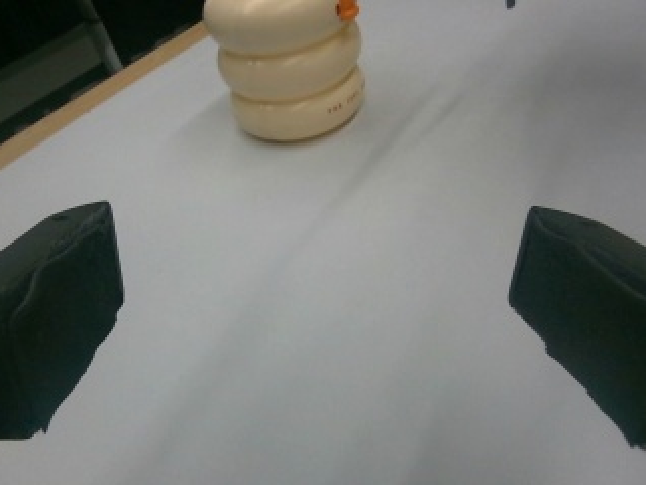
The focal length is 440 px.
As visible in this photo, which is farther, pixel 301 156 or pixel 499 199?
pixel 301 156

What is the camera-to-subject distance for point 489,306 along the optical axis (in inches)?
8.10

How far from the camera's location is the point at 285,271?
0.237 m

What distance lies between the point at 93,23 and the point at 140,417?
1872 millimetres

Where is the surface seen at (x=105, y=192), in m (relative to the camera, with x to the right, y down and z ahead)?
(-0.163, -0.037, 0.315)

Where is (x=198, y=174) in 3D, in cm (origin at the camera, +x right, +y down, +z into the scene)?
(-9.1, -4.9, 31.4)

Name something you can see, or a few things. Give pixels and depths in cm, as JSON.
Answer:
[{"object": "cream ribbed holder", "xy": [295, 69], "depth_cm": 27.9}]

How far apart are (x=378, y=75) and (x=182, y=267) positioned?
23.9cm

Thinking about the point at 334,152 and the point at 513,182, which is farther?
the point at 334,152

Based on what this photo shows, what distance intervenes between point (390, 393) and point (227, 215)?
0.152 m

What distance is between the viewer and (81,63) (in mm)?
1675

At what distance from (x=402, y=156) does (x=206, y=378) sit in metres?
0.186

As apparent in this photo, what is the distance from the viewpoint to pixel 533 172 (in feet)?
0.870

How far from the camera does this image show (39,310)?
0.210 ft

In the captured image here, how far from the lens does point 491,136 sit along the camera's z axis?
296 mm

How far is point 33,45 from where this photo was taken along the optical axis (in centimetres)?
155.5

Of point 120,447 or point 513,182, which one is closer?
point 120,447

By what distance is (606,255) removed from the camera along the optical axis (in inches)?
2.97
